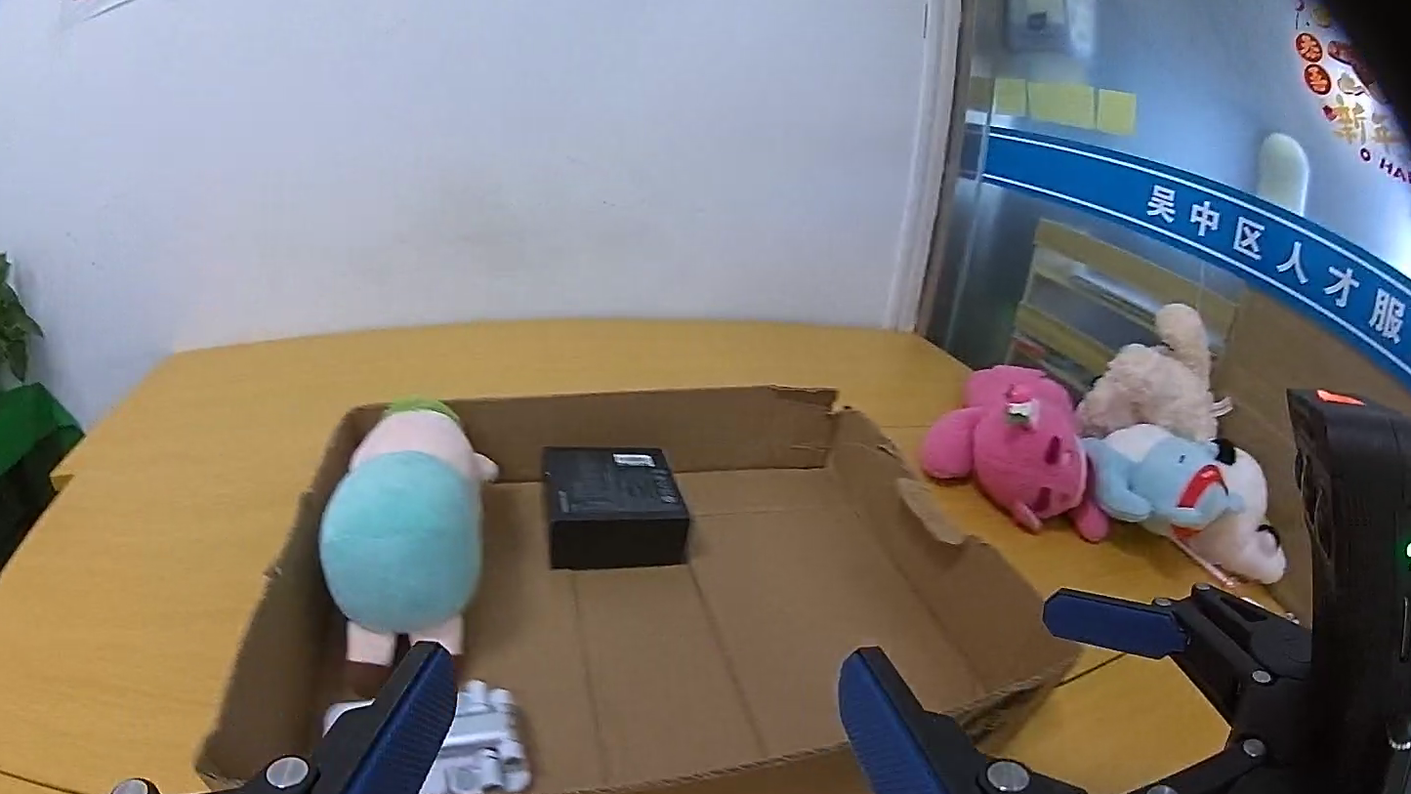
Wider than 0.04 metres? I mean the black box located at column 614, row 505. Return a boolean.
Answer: True
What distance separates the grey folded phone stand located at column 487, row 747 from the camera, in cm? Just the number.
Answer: 26.2
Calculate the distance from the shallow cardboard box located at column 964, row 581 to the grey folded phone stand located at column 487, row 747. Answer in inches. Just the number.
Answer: 12.2
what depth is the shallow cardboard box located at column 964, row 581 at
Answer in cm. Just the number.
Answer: 36.0
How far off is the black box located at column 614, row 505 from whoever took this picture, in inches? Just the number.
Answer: 15.9
